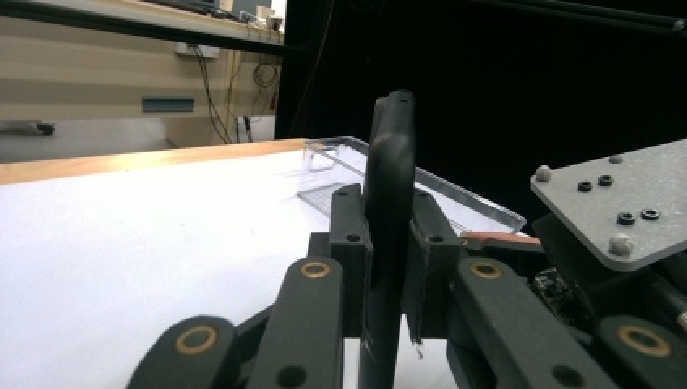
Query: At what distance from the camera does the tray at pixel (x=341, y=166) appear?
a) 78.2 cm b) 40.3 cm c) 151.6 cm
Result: b
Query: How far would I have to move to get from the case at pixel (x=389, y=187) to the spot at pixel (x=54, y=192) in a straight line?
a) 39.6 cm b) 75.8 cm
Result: a
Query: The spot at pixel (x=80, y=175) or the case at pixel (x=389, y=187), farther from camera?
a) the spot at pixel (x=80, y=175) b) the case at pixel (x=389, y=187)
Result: a
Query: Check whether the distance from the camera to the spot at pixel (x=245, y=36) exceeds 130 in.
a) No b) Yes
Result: a
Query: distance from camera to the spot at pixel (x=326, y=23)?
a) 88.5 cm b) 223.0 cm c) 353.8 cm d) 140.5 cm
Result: d
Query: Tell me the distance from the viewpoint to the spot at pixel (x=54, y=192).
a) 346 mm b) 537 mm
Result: a
